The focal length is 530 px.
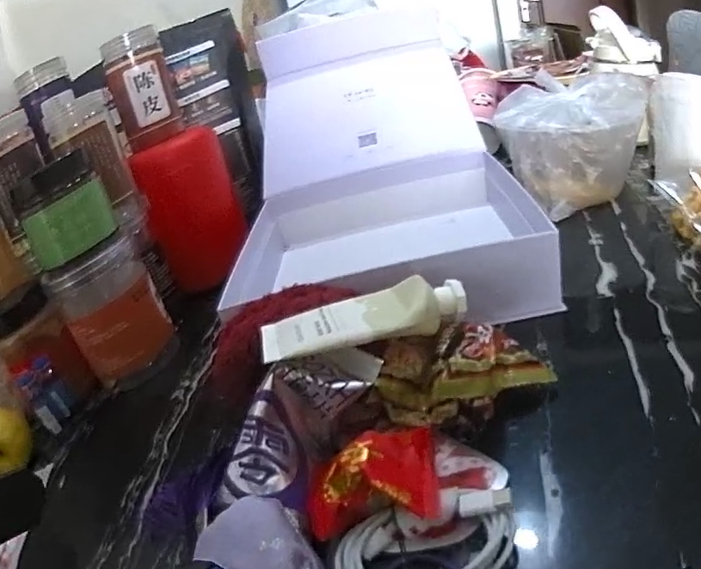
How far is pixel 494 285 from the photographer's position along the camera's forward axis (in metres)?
0.32

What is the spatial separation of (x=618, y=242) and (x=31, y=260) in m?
0.50

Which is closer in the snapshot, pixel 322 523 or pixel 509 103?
pixel 322 523

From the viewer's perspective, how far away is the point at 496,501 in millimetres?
194

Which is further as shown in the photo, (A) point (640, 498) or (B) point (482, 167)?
(B) point (482, 167)

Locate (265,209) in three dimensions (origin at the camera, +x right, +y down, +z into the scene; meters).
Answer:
(-0.083, -0.074, 0.509)

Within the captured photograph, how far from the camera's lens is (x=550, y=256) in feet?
1.03

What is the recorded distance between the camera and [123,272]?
0.38 m

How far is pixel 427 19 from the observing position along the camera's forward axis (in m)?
0.60

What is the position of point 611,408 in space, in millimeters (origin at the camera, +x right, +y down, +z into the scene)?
(134, 61, 244)

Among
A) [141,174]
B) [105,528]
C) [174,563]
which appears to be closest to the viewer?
[174,563]

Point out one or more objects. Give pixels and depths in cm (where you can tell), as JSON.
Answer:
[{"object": "cream tube", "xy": [360, 326], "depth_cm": 24.6}, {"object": "open white box", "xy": [395, 235], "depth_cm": 49.4}, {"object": "bagged bowl", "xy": [567, 141], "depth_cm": 42.4}, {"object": "purple foil bag", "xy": [266, 450], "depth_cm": 23.1}, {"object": "white cable", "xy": [429, 553]}, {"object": "red pouch", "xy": [378, 476], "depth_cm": 20.0}]

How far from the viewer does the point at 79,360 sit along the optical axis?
405 mm

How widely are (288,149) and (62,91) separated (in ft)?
0.83

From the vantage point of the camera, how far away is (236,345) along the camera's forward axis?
294mm

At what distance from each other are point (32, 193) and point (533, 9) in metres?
4.00

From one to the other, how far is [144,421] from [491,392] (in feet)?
0.82

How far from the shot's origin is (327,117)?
57.3 centimetres
